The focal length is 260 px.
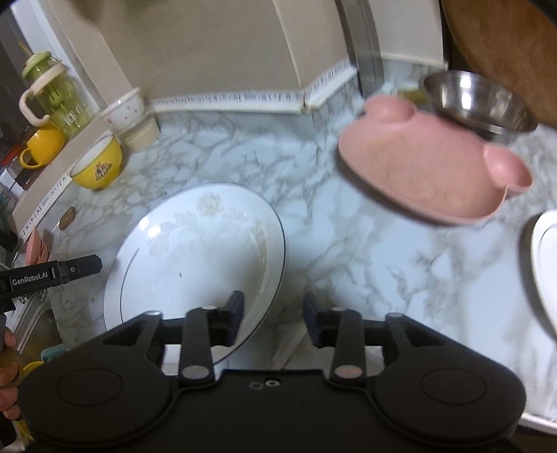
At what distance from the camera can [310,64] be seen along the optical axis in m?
0.276

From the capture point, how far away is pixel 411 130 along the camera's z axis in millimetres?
280

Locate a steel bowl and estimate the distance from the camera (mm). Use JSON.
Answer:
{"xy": [477, 101], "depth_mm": 267}

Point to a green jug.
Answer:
(52,94)

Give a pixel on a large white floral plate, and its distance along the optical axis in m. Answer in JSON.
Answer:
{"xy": [202, 258], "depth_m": 0.264}

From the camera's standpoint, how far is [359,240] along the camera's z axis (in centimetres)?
23.2

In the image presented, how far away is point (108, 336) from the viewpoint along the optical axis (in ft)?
0.227

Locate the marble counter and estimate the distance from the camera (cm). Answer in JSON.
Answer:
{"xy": [348, 251], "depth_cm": 22.8}

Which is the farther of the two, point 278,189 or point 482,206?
point 278,189

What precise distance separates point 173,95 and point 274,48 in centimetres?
29.3

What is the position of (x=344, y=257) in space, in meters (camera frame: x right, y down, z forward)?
(0.063, 0.018, 0.227)

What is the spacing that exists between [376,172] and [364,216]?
0.060 metres

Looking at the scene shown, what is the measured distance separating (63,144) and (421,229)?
0.721 metres

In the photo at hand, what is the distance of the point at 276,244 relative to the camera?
21.2cm

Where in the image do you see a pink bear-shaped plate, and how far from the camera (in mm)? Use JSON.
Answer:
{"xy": [428, 178], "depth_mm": 244}

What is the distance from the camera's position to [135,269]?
10.43 inches

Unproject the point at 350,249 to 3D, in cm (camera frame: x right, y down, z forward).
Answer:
(7.0, 1.1, 22.9)

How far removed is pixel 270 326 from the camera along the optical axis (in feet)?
0.685

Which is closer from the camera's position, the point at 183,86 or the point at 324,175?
the point at 324,175

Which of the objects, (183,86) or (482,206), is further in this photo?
(183,86)

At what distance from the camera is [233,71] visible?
315 mm

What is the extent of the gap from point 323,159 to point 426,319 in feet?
0.728
